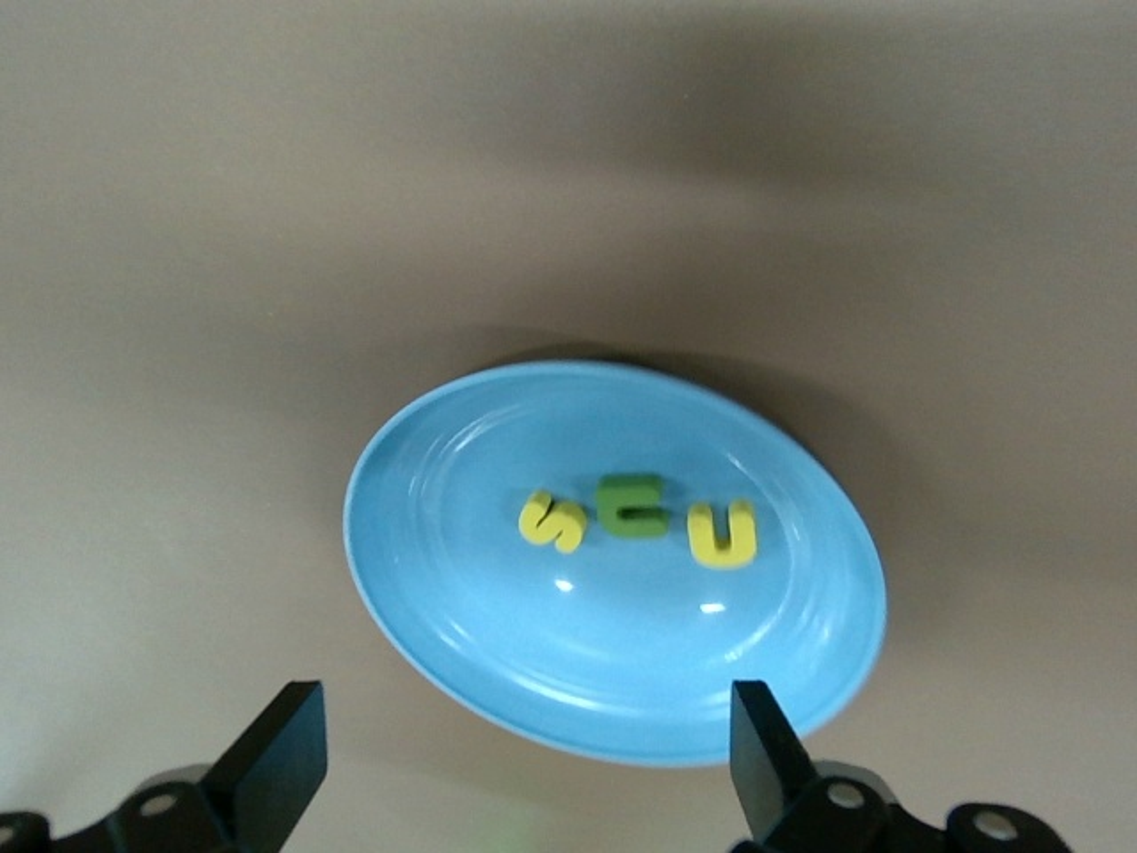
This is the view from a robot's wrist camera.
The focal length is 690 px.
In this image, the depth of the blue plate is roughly twenty-nine centimetres.
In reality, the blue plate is nineteen centimetres wide.
